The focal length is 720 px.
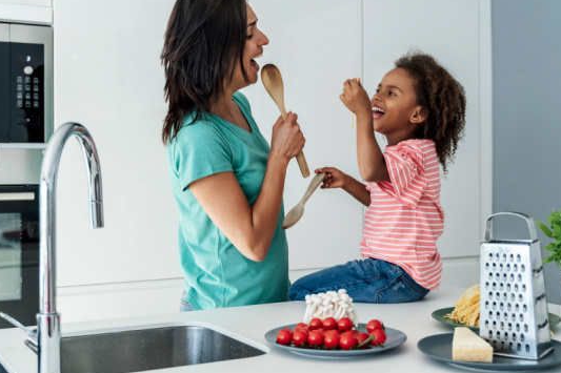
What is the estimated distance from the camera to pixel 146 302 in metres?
2.37

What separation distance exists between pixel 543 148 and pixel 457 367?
6.59ft

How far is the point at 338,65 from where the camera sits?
8.80 ft

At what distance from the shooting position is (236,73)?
1.51 m

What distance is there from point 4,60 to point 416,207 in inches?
53.5

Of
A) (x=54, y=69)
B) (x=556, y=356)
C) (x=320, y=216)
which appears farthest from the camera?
(x=320, y=216)

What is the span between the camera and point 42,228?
92 centimetres

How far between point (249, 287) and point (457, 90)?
2.67ft

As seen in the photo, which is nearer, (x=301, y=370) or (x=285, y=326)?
(x=301, y=370)

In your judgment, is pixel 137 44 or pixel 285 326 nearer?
pixel 285 326

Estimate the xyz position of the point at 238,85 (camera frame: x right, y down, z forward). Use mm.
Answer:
(-89, -215, 1536)

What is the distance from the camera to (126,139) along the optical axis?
2349 mm

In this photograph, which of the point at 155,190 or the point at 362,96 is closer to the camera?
the point at 362,96

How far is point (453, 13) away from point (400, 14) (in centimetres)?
26

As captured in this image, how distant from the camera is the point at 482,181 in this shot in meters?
3.00

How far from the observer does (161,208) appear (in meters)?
2.39

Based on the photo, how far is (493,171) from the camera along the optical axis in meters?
3.03

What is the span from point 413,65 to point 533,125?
112 centimetres

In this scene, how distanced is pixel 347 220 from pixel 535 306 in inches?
68.0

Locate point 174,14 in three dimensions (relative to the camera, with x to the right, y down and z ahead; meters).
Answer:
(-0.22, -0.35, 1.47)

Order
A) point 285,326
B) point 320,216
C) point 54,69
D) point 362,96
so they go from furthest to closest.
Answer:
1. point 320,216
2. point 54,69
3. point 362,96
4. point 285,326

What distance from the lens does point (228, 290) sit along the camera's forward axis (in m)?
1.49

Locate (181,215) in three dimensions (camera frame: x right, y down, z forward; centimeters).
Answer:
(-20, 6, 150)
